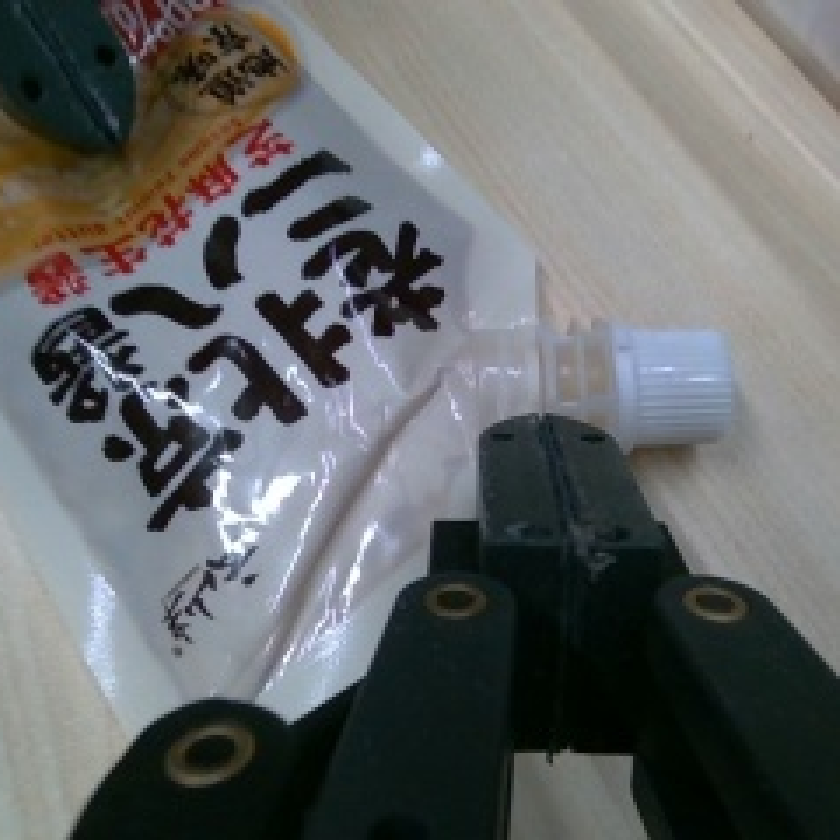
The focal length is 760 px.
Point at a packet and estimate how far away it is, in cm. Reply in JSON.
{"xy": [211, 316], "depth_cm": 10.8}
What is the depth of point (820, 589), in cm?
11.3
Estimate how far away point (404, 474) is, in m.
0.104
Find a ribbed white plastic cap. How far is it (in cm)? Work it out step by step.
Location: (673, 369)
Opposite edges: (671, 329), (679, 441)
Size in pixels = √((679 - 671)² + (441 - 329)²) = 112 px
Real size ≈ 1.7 cm
Depth = focal length · real size / size in pixels = 760 · 1.7 / 112 = 11.5 cm
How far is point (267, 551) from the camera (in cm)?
9.9
